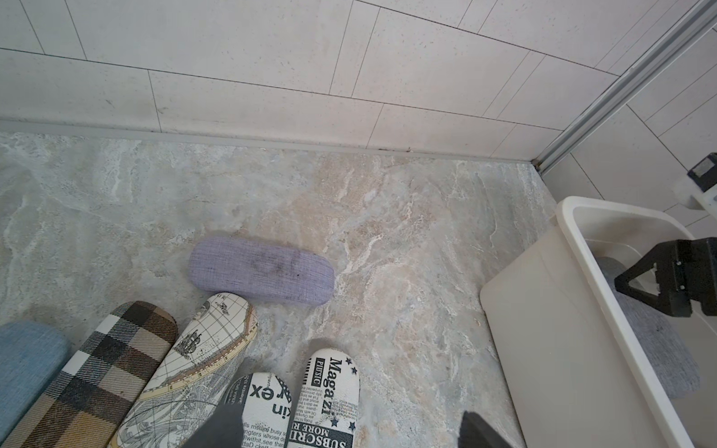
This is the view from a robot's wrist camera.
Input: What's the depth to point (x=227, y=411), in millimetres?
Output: 83 millimetres
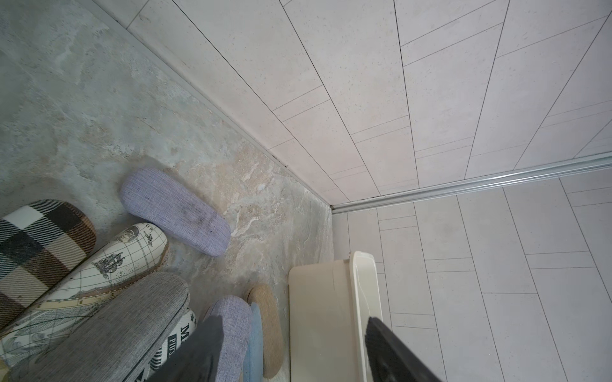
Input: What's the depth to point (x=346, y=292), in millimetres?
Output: 431 millimetres
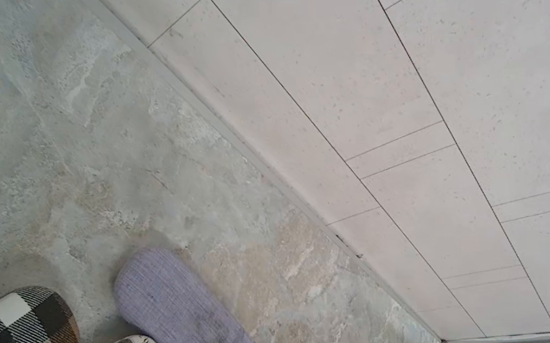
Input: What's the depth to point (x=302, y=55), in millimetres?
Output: 425 millimetres
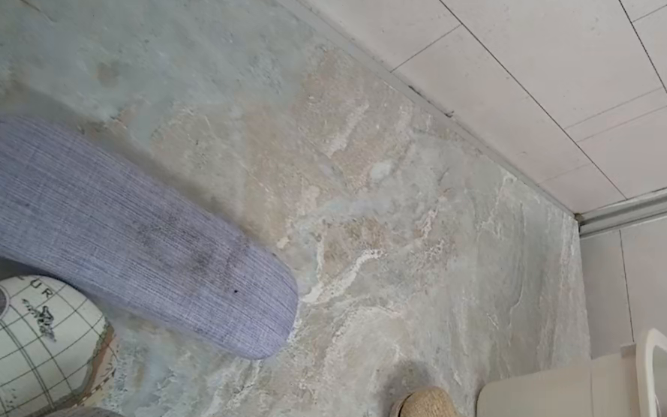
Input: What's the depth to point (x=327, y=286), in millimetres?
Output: 370 millimetres
